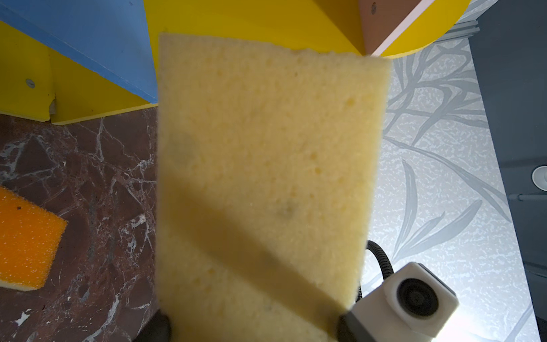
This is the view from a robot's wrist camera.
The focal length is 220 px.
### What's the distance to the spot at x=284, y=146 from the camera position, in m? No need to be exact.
Looks like 0.07 m.

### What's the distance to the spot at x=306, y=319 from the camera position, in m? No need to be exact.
Looks like 0.08 m.

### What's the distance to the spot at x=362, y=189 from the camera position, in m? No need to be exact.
Looks like 0.07 m.

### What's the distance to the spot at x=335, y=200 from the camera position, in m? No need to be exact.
Looks like 0.07 m.

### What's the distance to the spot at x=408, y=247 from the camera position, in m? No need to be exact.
Looks like 0.69 m.

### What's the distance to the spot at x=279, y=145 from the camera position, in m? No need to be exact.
Looks like 0.07 m.

